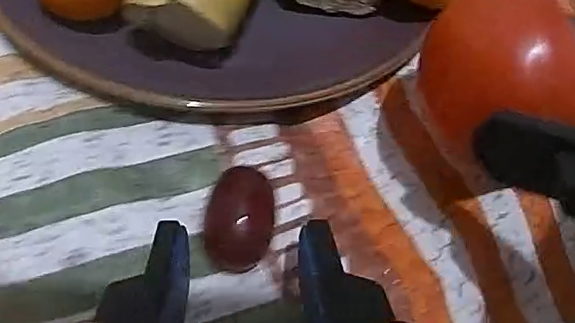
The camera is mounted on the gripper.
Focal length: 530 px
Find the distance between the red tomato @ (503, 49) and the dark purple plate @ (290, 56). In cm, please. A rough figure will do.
Around 8 cm, point to point.

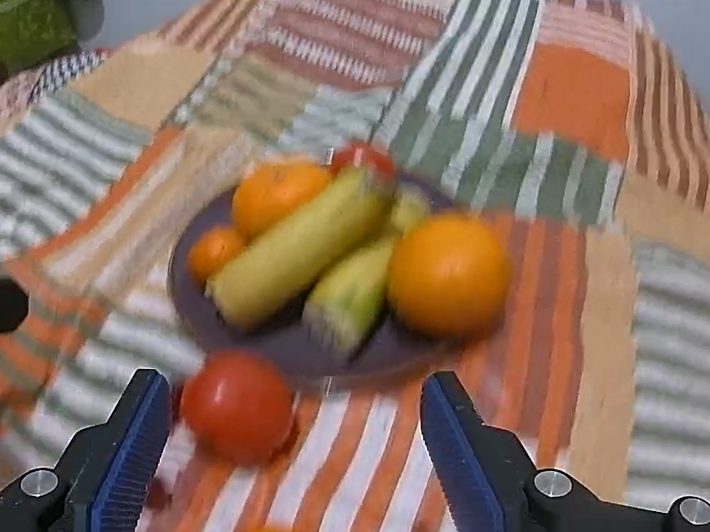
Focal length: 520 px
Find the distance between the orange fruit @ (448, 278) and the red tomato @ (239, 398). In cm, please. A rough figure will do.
Around 11 cm, point to point.

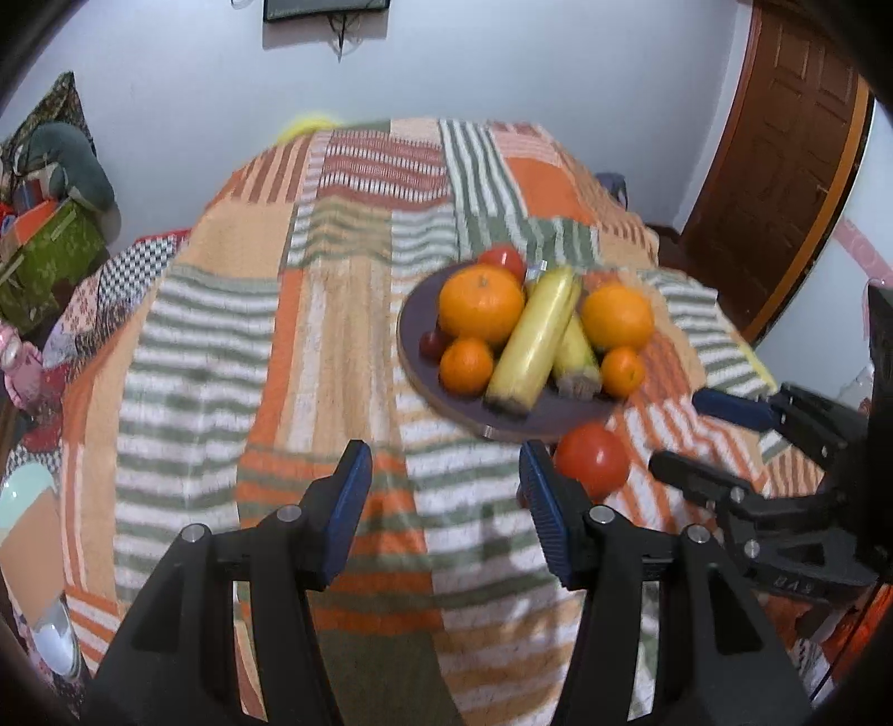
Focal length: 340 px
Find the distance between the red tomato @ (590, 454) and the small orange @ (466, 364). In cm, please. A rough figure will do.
Around 10 cm, point to point.

